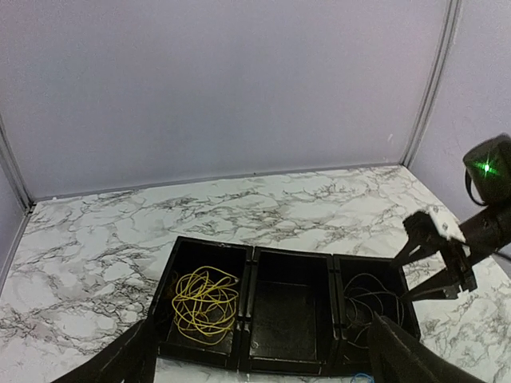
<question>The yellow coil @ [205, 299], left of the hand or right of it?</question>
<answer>left</answer>
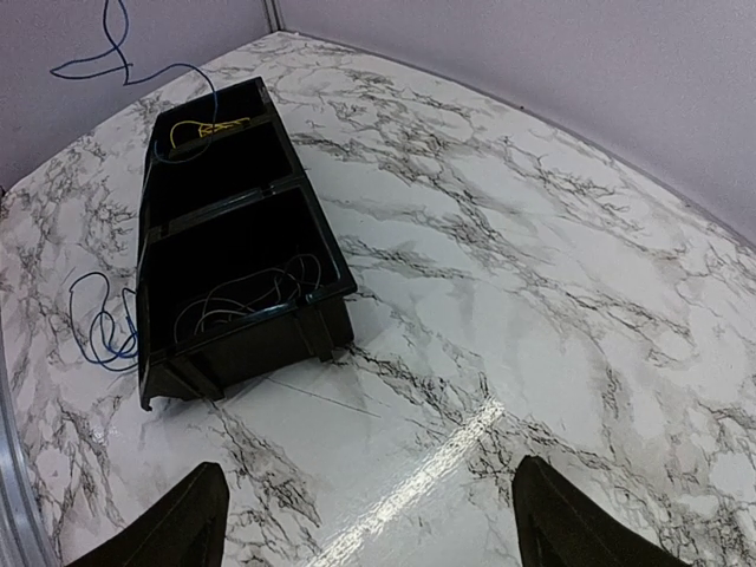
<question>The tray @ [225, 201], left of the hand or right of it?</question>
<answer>left</answer>
